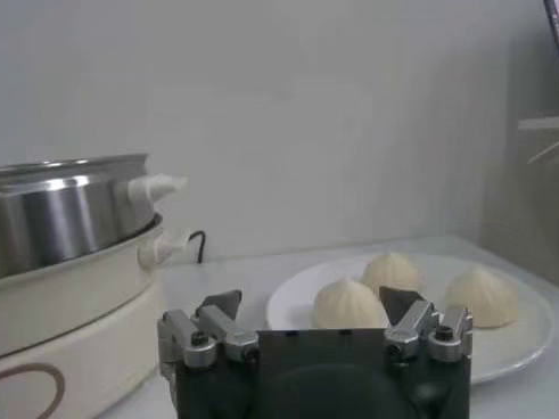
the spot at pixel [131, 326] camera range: 0.348 metres.
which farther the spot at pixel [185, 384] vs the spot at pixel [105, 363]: The spot at pixel [105, 363].
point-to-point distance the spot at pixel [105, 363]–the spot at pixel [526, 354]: 0.373 metres.
